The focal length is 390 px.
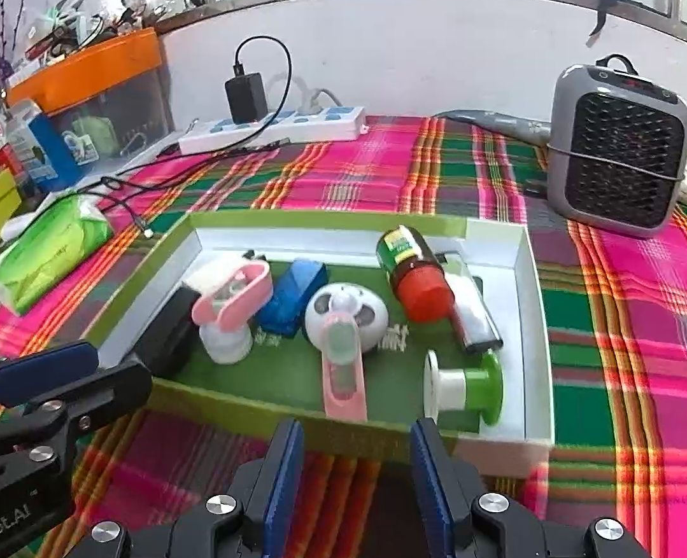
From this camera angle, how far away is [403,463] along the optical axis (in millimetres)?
155

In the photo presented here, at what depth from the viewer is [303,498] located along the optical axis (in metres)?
0.15

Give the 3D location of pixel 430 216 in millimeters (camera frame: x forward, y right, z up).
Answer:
(238, 53, 40)

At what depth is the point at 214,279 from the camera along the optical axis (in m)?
0.24

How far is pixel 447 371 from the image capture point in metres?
0.16

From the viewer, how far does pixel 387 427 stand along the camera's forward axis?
134 mm

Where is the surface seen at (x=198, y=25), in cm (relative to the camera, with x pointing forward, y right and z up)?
(52.7, -24.1, 43.5)

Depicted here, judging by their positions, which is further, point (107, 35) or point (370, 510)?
point (107, 35)

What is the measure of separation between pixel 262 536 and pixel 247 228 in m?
0.24

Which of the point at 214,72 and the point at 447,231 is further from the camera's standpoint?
the point at 214,72

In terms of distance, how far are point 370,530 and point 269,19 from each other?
634mm

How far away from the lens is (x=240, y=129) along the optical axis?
1.578ft

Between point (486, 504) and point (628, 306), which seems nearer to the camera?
point (486, 504)

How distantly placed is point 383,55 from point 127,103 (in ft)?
1.34

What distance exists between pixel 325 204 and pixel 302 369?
0.563 feet

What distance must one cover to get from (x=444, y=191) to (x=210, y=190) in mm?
240

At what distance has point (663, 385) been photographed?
161mm

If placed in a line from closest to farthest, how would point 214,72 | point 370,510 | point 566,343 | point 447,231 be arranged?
1. point 370,510
2. point 566,343
3. point 447,231
4. point 214,72

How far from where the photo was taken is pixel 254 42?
530mm

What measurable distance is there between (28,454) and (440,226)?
0.23 m

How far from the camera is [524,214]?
0.29 metres

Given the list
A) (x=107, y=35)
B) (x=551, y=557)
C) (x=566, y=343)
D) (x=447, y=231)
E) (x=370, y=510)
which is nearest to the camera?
(x=551, y=557)

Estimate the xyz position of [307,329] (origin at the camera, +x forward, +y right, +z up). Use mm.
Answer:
(210, -20, -27)
